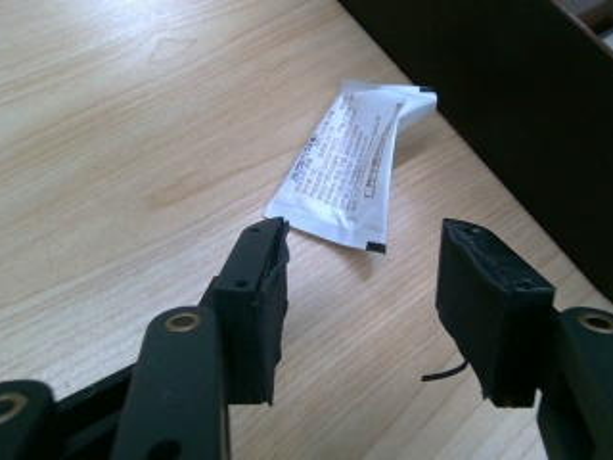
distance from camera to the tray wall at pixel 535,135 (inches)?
5.4 inches
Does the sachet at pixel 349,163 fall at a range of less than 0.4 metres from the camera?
Yes
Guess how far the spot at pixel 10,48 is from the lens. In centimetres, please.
16.6 centimetres
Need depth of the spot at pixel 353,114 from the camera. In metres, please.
0.158 metres
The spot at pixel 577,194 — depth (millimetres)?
136 millimetres
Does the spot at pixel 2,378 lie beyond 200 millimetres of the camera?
No
